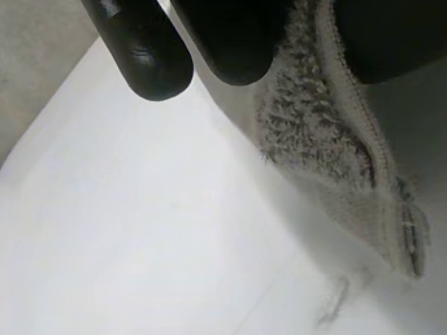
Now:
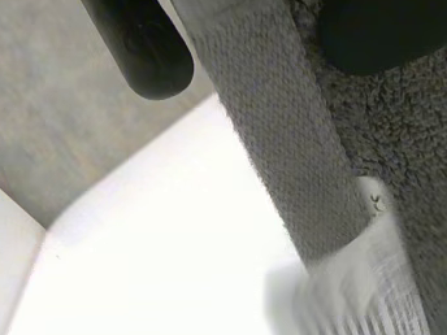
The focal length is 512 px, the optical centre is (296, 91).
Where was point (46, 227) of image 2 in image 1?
out of view
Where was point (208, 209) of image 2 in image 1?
[130, 104]
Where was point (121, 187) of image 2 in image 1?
[52, 120]
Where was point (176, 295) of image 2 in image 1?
[116, 176]
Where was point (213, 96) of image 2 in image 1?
hidden
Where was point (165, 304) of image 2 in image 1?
[109, 186]
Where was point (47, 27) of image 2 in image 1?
out of view
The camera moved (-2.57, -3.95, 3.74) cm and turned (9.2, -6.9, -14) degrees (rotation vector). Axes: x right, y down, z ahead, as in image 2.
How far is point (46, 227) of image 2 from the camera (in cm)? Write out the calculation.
Match in image 1: out of view, so can't triangulate
Depth by eye ≈ 62.8 cm
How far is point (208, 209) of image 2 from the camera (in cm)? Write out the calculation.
Match in image 1: (130, 104)
Lens distortion: small
With the camera's turn undone = (130, 104) rotated by (-9.2, 6.9, 14) degrees = (186, 152)
Disparity in y = 152 - 209 = -57 px
Pixels from centre = 152 - 91 = 61 px
Depth = (focal length · move down - pixels from centre · move ahead) / disparity = (512 · (-3.95) - 61 · 3.74) / (-57) = (-2022.4 - 228.14) / (-57) = -2250.54 / (-57) = 39.5 cm
